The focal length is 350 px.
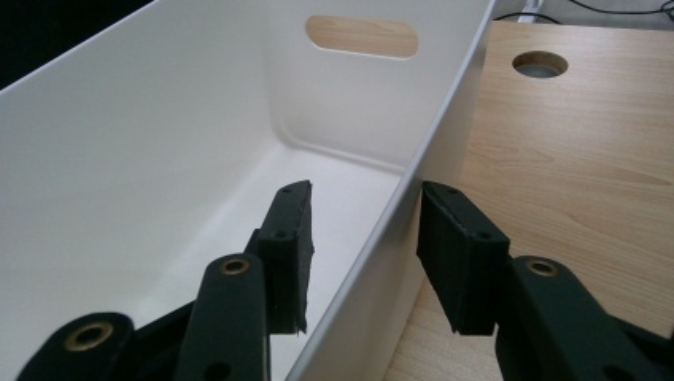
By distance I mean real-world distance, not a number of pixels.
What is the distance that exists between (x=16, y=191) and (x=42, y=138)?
0.091ft

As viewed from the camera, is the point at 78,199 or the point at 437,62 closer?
the point at 78,199

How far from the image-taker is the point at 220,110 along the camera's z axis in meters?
0.26

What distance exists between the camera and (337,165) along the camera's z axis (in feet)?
0.95

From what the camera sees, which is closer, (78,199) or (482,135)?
(78,199)

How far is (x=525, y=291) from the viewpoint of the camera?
0.211ft

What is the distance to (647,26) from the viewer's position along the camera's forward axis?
139.2cm

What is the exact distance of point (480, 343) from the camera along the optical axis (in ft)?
0.63

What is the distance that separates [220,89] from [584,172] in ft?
0.90

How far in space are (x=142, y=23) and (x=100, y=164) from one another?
0.275 ft

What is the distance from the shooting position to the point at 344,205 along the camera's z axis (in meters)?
0.26

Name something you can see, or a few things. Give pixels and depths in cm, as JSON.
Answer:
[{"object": "white bin", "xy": [161, 159], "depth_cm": 22.5}]

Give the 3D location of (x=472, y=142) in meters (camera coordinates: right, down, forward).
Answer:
(0.116, -0.042, 0.291)

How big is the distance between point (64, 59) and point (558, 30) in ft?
1.47

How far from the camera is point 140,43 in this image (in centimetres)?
19.7

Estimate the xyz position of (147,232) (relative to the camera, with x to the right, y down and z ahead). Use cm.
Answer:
(-12.4, 2.7, 22.6)

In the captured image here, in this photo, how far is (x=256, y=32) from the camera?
0.26 metres
